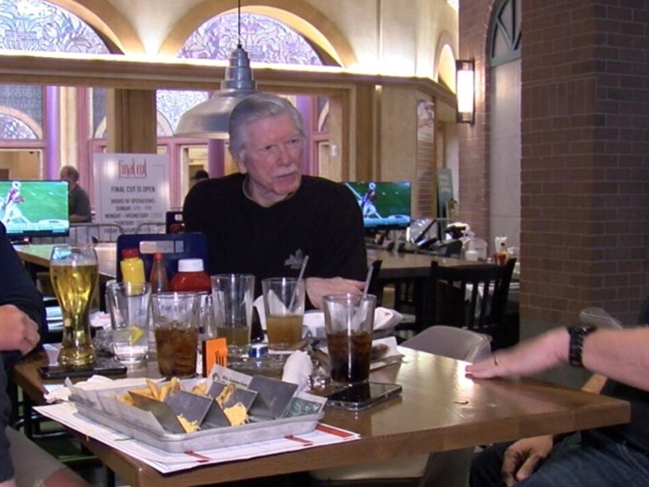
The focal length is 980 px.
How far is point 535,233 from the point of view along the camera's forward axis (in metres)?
5.72

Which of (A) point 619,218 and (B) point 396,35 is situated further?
(B) point 396,35

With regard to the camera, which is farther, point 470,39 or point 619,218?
point 470,39

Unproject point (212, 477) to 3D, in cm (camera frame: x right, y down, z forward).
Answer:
(-15, 32, 133)

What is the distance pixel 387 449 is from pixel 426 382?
0.48 metres

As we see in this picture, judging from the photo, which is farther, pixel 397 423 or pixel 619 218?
pixel 619 218

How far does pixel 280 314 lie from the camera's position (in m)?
2.11

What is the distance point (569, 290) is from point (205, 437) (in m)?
4.39

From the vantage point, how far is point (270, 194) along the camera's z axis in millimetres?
3237

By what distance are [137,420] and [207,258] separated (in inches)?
58.6

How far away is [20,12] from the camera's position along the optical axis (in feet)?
34.9

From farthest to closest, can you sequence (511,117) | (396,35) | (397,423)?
(396,35), (511,117), (397,423)

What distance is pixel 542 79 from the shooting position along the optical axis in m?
5.68

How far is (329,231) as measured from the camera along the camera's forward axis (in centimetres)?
321

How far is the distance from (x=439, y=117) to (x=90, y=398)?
14.6m

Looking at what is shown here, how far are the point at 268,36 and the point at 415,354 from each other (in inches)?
410

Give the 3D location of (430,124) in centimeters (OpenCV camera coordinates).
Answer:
(151, -168, 1406)

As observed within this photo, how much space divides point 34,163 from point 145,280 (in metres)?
15.2

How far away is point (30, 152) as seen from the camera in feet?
54.8

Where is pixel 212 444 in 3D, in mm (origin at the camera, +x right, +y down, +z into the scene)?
(-160, 287, 1390)

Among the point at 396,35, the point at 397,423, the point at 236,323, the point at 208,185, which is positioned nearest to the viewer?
the point at 397,423

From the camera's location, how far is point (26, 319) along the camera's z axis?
6.82 feet

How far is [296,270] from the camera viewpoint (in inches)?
124
